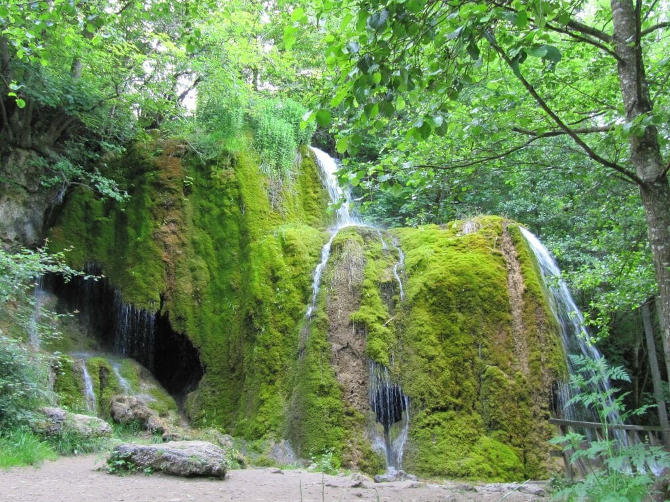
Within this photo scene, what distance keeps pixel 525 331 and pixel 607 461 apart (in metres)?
6.94

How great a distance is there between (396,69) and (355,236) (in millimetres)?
8130

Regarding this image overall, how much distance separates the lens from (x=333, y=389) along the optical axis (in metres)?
9.19

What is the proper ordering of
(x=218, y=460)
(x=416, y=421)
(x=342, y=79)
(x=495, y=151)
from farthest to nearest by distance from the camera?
(x=416, y=421), (x=218, y=460), (x=495, y=151), (x=342, y=79)

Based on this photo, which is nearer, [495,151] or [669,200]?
[669,200]

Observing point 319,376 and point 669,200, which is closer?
point 669,200

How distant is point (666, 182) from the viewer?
384 cm

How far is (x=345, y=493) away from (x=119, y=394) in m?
6.06

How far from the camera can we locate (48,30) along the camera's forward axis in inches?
186

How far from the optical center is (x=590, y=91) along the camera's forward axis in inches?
338

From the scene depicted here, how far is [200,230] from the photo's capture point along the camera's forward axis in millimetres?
12969

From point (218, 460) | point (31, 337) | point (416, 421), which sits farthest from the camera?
point (31, 337)

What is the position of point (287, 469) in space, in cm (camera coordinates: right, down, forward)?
(-75, 345, 824)

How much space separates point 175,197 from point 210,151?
59.9 inches

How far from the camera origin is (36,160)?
12132mm

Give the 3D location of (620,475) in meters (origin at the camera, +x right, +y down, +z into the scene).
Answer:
(1.64, 1.29, 2.96)

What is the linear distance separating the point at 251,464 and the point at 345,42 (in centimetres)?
732

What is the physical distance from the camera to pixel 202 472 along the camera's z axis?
21.8ft

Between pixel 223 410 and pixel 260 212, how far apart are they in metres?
4.81

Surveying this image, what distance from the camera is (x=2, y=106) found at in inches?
458

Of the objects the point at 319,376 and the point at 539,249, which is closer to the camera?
the point at 319,376

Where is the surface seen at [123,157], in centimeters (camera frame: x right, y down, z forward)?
(-560, -247, 1399)

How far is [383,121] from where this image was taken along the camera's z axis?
384 cm
